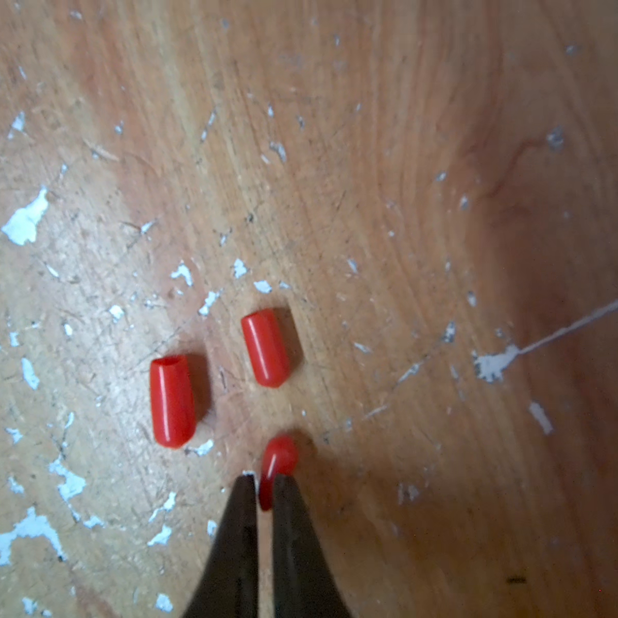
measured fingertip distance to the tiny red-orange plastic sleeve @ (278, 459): 1 centimetre
